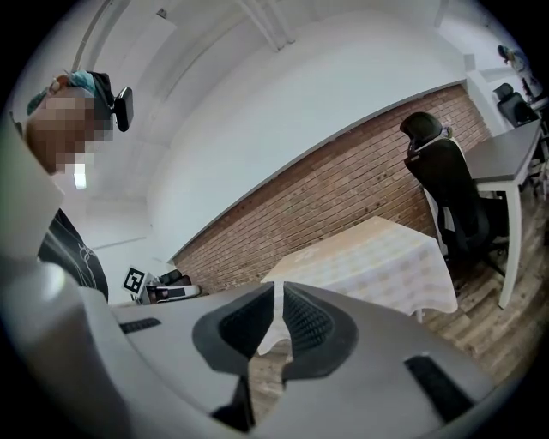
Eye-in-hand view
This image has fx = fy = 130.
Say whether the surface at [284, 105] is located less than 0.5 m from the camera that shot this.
No.
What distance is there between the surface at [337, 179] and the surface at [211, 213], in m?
1.375
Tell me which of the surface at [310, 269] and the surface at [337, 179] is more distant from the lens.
surface at [337, 179]
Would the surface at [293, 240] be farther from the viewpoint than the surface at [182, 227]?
No.
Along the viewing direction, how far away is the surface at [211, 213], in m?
1.427
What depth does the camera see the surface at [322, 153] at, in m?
1.012
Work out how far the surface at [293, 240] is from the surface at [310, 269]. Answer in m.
0.635
